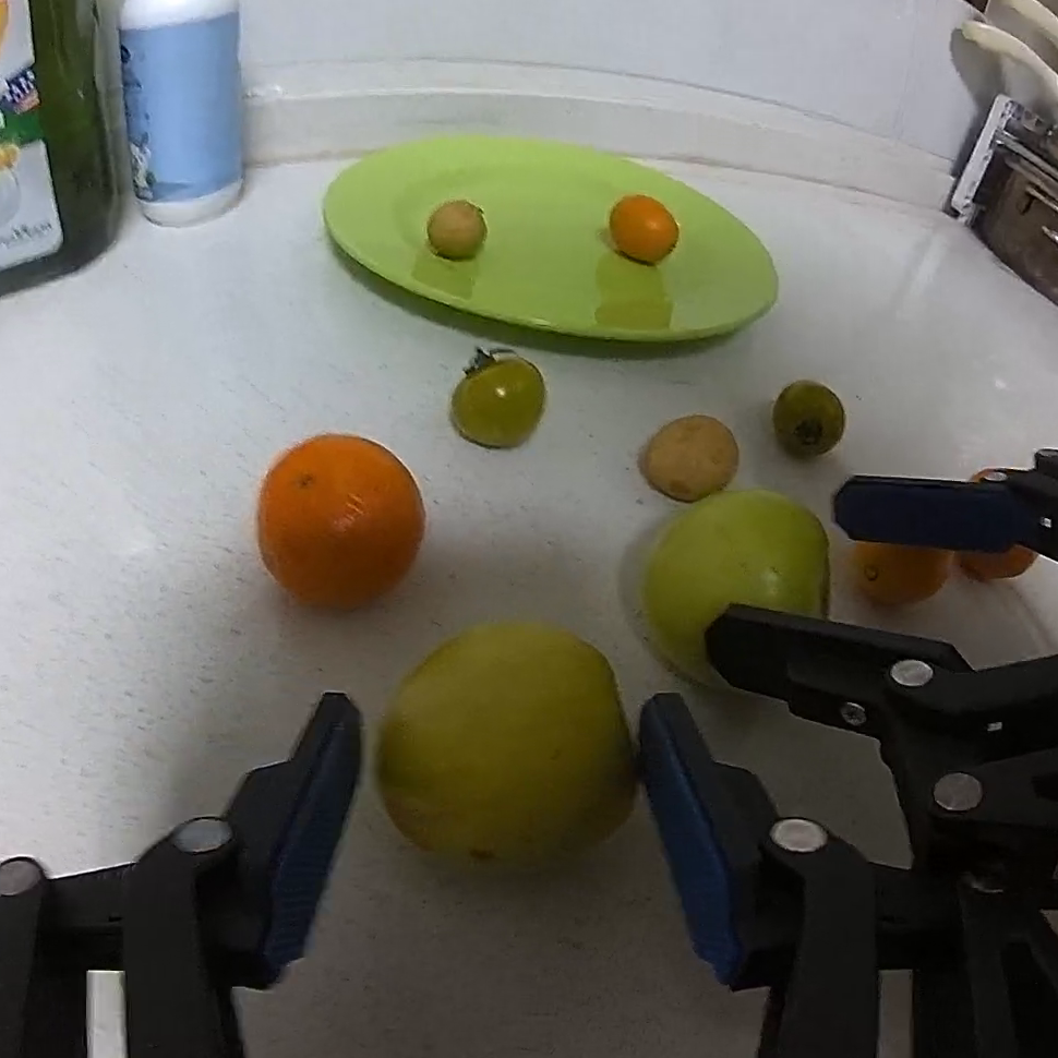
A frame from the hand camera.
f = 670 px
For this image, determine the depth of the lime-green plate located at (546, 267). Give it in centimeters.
28.3 cm
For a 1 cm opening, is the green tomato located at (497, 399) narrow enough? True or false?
False
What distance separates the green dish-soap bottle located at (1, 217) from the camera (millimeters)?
209 mm
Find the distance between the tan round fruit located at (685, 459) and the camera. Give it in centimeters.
19.3 cm
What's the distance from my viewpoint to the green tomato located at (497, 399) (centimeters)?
19.3 cm
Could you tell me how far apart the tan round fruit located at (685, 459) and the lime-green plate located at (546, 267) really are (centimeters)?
13.7 cm
